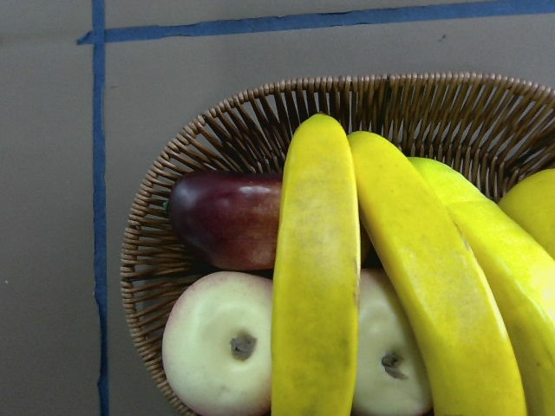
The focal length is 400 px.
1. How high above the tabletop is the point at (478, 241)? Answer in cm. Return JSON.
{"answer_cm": 8.1}
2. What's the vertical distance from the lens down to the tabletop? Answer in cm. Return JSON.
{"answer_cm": 27.8}
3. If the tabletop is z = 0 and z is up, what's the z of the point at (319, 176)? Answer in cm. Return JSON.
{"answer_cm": 8.7}
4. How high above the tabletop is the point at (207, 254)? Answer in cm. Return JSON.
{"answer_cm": 5.5}
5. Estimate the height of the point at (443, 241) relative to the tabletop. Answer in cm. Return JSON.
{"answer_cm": 9.1}
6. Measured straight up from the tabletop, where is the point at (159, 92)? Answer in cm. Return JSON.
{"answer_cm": 0.0}
